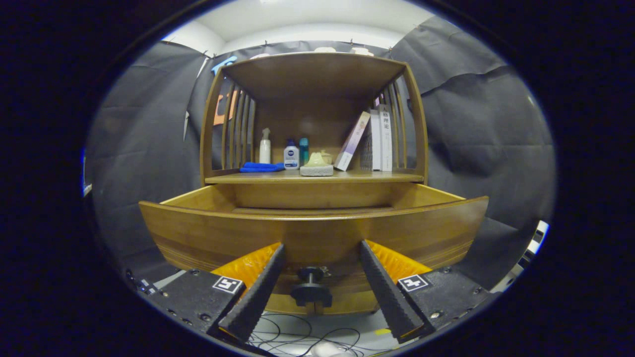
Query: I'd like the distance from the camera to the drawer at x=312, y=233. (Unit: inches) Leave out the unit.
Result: 5.5
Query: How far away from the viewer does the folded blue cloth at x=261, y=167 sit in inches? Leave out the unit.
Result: 20.7
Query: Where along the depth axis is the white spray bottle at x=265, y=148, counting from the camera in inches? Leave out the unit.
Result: 23.9
